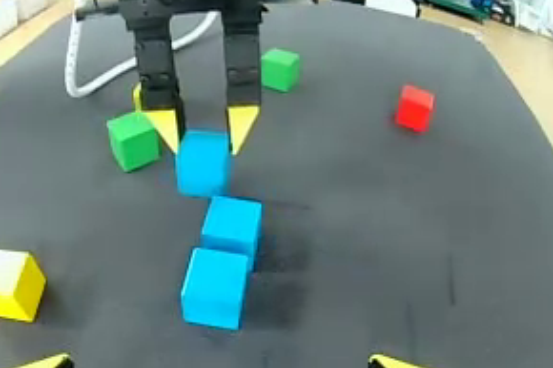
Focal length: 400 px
I need the width of the blue cube at (216, 281).
(A) 1.2 inches
(B) 2.6 inches

A

Which is nearest the camera out of the small green cube at (132, 134) and the small yellow cube at (8, 283)?
(A) the small green cube
(B) the small yellow cube

B

